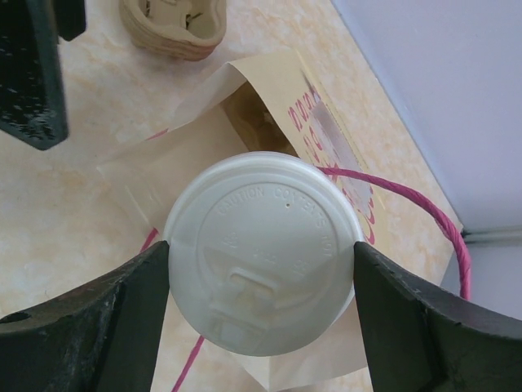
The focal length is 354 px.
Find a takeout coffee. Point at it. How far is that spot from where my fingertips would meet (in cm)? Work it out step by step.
Where the fingertips would meet: at (263, 247), depth ≈ 14.9 cm
Takeout coffee: at (261, 249), depth ≈ 14.3 cm
Forward = object depth − fingertip depth = 14.3 − 14.9 = -0.6 cm
Right of the fingertips ≈ -0.1 cm
Down from the fingertips ≈ 0.0 cm
Total distance = √(forward² + right² + down²) = √((-0.6)² + (-0.1)² + 0.0²) = 0.6 cm
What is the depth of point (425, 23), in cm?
58.6
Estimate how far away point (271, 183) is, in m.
0.14
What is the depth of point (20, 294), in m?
0.30
